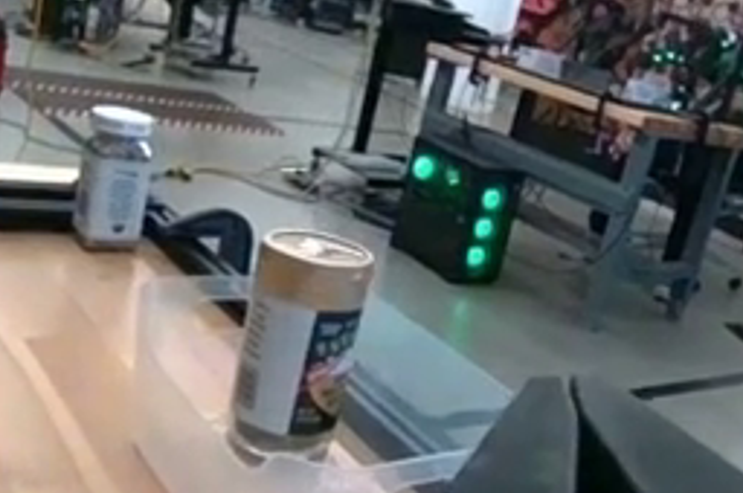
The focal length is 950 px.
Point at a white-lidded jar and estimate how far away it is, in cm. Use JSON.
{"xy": [114, 158], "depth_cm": 71.6}
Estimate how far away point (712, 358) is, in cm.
361.1
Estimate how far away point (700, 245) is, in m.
4.031
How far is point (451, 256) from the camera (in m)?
3.754
